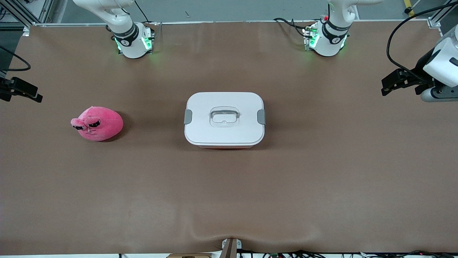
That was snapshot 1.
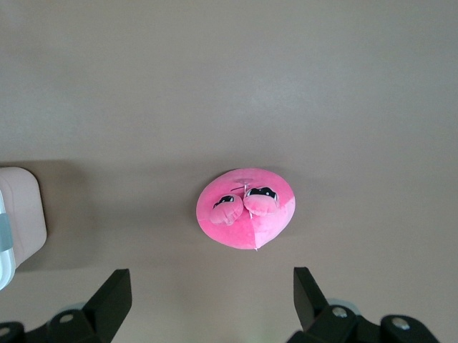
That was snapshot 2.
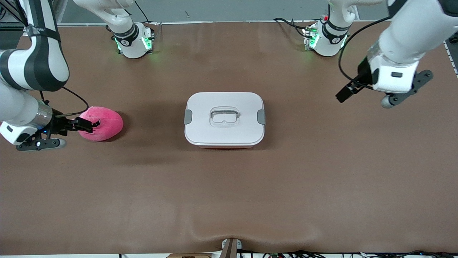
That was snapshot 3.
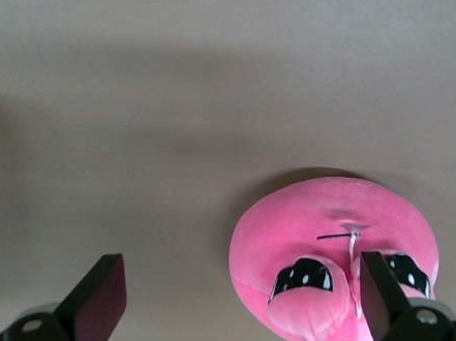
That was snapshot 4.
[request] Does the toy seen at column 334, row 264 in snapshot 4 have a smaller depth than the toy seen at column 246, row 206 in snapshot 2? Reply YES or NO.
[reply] YES.
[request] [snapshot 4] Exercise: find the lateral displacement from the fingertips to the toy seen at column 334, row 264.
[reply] 5.8 centimetres to the right.
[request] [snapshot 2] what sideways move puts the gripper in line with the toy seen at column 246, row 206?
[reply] 3.8 centimetres to the right.
